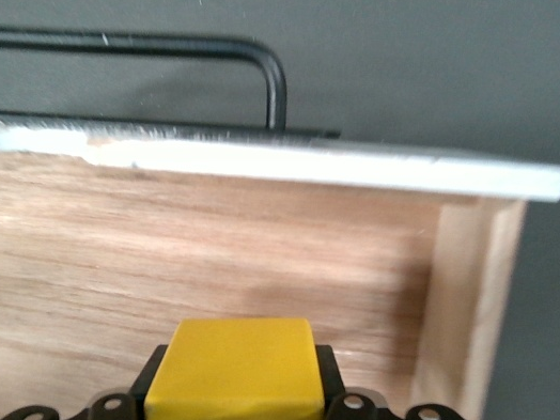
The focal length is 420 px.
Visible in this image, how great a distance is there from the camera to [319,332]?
0.676 ft

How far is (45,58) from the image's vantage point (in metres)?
0.29

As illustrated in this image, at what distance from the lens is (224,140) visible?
12.3cm

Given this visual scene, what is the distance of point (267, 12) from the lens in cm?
27.7

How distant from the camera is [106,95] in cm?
29.2

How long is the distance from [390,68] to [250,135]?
18.2 centimetres

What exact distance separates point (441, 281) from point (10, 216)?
0.20 m

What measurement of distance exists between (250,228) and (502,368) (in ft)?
0.92

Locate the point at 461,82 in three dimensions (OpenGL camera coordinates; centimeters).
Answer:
(12.2, 8.6, -28.7)

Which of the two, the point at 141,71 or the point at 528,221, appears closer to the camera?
the point at 141,71

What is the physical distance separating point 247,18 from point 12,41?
16.4cm

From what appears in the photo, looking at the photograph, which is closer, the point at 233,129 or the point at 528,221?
the point at 233,129

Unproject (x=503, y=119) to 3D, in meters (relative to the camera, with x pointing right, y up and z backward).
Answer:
(0.154, 0.063, -0.293)

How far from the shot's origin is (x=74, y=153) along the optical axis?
0.14m

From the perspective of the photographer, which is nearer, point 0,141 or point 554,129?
point 0,141

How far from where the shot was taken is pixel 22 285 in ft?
0.66

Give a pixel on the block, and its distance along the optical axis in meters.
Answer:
(235, 401), 0.109 meters

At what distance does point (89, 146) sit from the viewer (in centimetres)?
11.9
